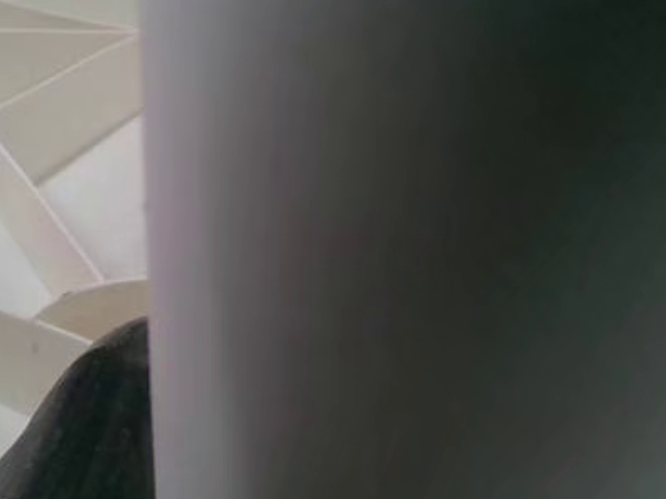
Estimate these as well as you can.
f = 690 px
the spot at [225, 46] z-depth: 4.7 centimetres
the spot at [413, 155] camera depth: 4.5 centimetres
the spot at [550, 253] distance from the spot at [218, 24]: 2.7 centimetres
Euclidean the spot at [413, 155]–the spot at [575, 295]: 1.5 centimetres
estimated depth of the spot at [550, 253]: 4.8 centimetres
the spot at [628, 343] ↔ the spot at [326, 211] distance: 2.4 centimetres
